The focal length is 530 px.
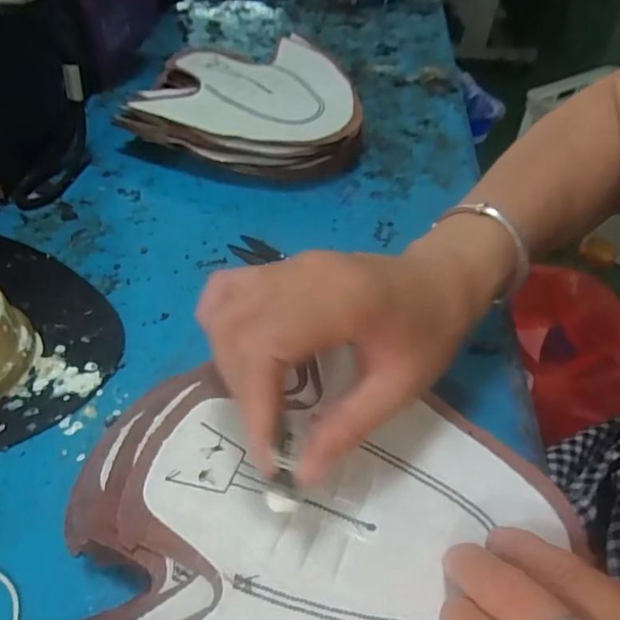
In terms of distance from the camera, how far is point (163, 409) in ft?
0.819

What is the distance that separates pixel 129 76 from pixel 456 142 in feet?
1.160

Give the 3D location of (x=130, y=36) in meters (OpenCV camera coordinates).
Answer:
(-0.204, -0.308, 0.616)

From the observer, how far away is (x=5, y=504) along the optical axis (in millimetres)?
247

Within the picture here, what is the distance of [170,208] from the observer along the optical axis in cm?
42.4

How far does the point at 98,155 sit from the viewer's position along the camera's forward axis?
1.570ft

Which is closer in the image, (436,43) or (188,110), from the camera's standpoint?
(188,110)

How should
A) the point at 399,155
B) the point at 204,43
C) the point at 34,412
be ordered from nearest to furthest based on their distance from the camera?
the point at 34,412, the point at 399,155, the point at 204,43

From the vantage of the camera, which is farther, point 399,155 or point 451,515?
point 399,155

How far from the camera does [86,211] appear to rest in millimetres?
418

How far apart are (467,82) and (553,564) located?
4.698 ft

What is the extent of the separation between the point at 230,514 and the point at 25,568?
0.101m

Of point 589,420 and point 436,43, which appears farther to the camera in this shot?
point 436,43

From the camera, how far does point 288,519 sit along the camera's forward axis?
214mm

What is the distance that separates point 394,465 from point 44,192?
35.9cm

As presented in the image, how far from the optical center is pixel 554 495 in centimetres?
21.6

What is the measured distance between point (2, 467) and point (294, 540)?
0.159 meters

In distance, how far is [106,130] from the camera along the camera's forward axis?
0.502m

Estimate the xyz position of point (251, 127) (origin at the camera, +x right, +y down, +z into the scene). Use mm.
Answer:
(-48, -147, 438)

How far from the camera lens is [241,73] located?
493mm

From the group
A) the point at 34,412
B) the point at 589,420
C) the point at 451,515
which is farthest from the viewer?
the point at 589,420

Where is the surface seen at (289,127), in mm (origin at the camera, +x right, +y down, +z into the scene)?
(-18, -150, 448)

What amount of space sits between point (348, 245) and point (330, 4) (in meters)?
0.546
